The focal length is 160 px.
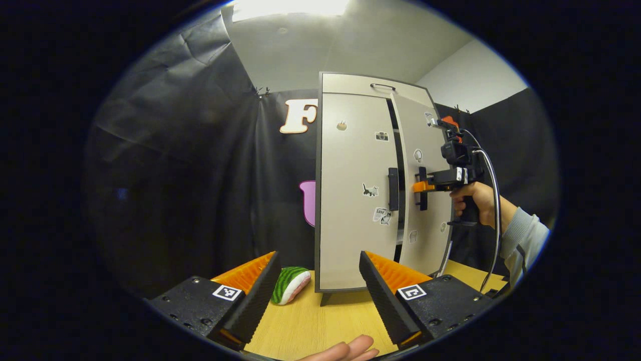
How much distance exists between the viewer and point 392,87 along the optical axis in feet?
1.698

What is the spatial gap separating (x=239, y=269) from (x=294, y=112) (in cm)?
107.5

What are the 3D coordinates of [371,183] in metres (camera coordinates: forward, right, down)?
(0.474, 0.155, 0.000)

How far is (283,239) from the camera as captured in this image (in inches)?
35.71

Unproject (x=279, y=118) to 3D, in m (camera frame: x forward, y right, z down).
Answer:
(0.987, -0.283, -0.505)

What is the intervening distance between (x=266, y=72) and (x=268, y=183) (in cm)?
192.0

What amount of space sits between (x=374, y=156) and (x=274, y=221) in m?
0.717

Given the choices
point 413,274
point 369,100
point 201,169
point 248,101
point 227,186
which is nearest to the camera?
point 413,274

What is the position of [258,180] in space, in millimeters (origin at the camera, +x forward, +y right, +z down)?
(929, -379, -20)

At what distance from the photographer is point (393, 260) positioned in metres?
0.451

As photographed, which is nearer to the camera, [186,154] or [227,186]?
[186,154]

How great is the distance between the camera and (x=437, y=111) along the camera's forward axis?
50.2 cm

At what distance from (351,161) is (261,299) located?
18.02 inches

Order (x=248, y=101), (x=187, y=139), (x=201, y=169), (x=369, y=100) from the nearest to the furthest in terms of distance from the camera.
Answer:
(x=187, y=139), (x=201, y=169), (x=369, y=100), (x=248, y=101)

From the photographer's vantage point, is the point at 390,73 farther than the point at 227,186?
Yes

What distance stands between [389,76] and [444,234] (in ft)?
7.983

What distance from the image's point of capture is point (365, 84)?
0.528m

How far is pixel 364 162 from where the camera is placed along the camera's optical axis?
481 millimetres

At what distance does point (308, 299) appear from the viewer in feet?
1.571

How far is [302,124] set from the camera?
0.955 m

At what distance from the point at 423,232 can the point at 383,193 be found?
0.194 metres

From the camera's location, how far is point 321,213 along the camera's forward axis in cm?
46.0

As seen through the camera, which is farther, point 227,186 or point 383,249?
point 227,186
